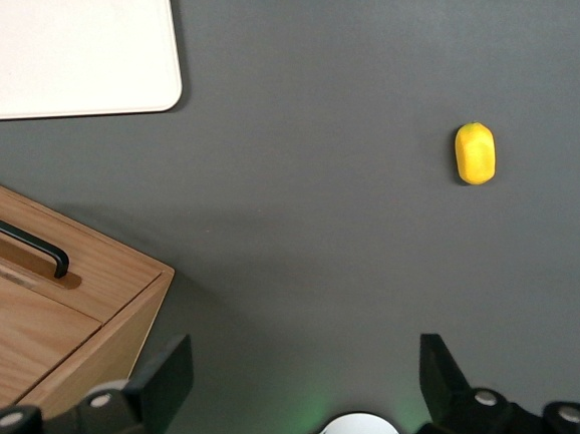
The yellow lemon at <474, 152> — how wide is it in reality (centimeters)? approx. 5.0 centimeters
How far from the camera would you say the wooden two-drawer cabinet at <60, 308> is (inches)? approx. 16.8 inches
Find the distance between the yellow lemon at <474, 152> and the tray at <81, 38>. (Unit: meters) approx. 0.534 meters
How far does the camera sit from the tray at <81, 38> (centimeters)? approx. 50.7 centimeters
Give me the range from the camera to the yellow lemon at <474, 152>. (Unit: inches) approx. 19.2 inches
